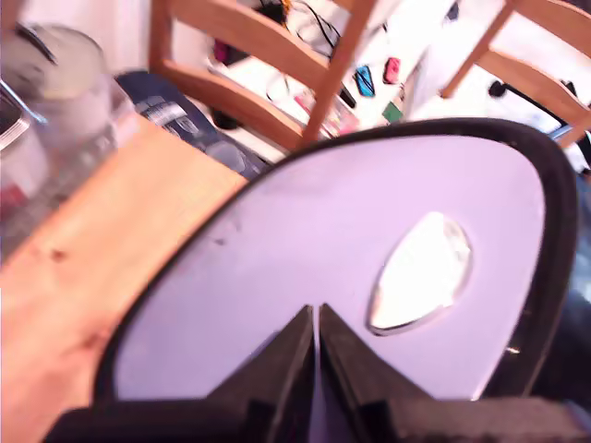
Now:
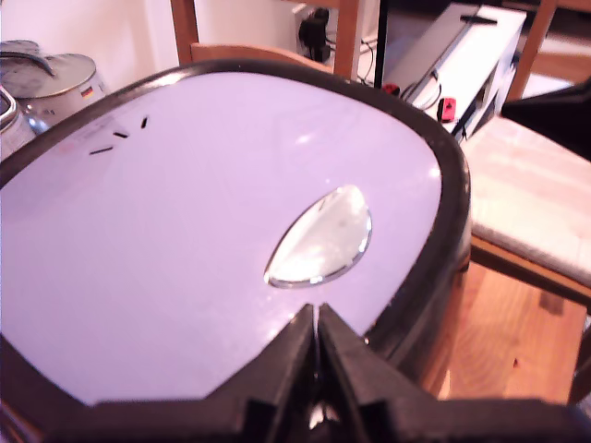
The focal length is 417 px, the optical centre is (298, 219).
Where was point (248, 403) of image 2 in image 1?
on the gripper
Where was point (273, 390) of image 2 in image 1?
on the gripper
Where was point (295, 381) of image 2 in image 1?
on the gripper
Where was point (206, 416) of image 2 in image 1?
on the gripper
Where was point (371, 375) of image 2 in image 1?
on the gripper
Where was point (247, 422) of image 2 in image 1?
on the gripper
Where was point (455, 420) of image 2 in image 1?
on the gripper
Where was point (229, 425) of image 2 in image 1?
on the gripper
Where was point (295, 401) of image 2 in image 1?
on the gripper
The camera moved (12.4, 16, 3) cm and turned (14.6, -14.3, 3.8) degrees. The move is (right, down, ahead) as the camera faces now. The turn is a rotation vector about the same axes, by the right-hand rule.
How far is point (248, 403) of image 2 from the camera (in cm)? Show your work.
Same point in image 1: it moves with the camera, so can't triangulate
Depth by eye ≈ 5.8 cm
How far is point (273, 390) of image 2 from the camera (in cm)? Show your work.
Same point in image 1: it moves with the camera, so can't triangulate
Depth by eye ≈ 8.2 cm
